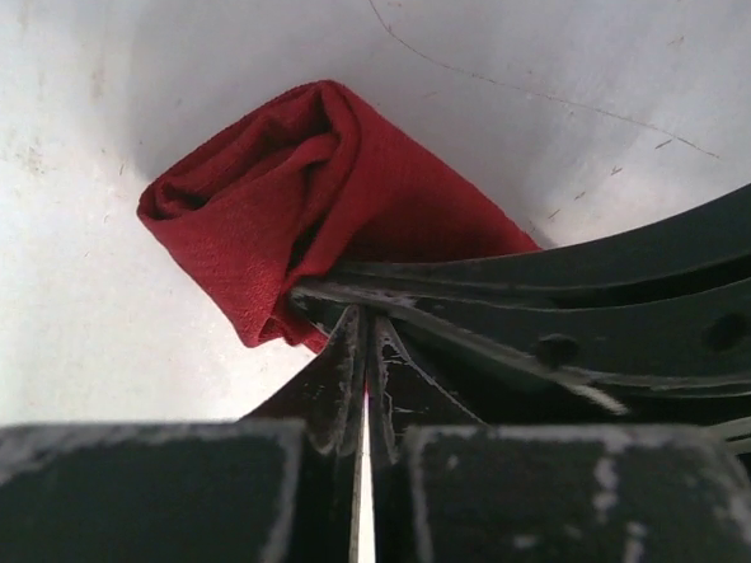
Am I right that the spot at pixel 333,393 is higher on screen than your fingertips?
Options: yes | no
no
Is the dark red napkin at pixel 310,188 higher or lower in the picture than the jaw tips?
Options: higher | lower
higher
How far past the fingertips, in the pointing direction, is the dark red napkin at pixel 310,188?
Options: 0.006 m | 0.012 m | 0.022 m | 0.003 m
0.022 m
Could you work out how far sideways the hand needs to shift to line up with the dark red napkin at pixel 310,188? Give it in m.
0.015 m to the left.
